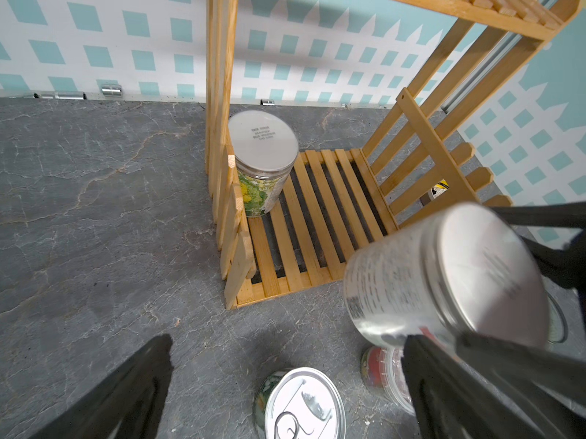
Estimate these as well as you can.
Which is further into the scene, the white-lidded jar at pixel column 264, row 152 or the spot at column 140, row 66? spot at column 140, row 66
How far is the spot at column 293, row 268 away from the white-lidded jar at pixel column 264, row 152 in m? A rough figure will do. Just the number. 0.14
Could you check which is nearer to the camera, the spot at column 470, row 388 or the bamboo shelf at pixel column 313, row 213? spot at column 470, row 388
